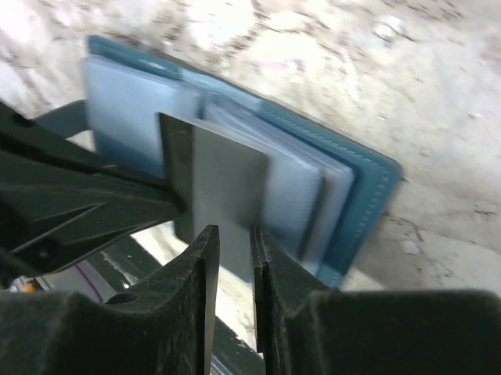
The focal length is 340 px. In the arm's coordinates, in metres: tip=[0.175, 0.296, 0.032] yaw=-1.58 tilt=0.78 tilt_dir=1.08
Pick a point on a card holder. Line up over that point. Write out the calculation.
Card holder: at (376, 169)
Spot straight below the gripper: (246, 224)
Gap right in the image ≈ 0.049 m
Gap up in the image ≈ 0.040 m
Image right, in the arm's axes = (cos(yaw), sin(yaw)) = (cos(-1.58), sin(-1.58)) = (-0.009, -1.000)
Image up, in the arm's axes = (-sin(yaw), cos(yaw)) = (1.000, -0.009)
Move = gap right · image right + gap up · image up = 0.049 · (-0.009, -1.000) + 0.040 · (1.000, -0.009) = (0.040, -0.049) m
Target = tip + move = (0.175, 0.296) + (0.040, -0.049) = (0.215, 0.247) m
Length of the move = √(0.040² + (-0.049)²) = 0.063 m
Lined up to begin with (within 0.02 m)? 0.063 ≥ 0.02, so no
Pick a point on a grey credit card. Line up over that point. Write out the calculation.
Grey credit card: at (218, 168)
Spot straight below the gripper: (246, 224)
Gap right in the image ≈ -0.014 m
Gap up in the image ≈ 0.025 m
Image right, in the arm's axes = (cos(yaw), sin(yaw)) = (cos(-1.58), sin(-1.58)) = (-0.009, -1.000)
Image up, in the arm's axes = (-sin(yaw), cos(yaw)) = (1.000, -0.009)
Move = gap right · image right + gap up · image up = -0.014 · (-0.009, -1.000) + 0.025 · (1.000, -0.009) = (0.025, 0.014) m
Target = tip + move = (0.175, 0.296) + (0.025, 0.014) = (0.200, 0.310) m
Length of the move = √(0.025² + 0.014²) = 0.029 m
Lined up to begin with (within 0.02 m)? 0.029 ≥ 0.02, so no
